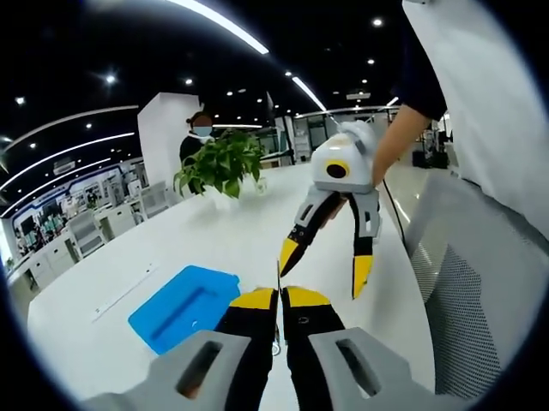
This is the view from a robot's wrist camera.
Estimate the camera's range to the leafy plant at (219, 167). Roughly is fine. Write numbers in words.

Sixty-four centimetres.

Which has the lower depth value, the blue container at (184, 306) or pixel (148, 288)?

The blue container at (184, 306).

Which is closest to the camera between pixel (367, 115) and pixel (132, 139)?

Pixel (132, 139).

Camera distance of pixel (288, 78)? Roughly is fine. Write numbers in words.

Three hundred forty-seven centimetres.

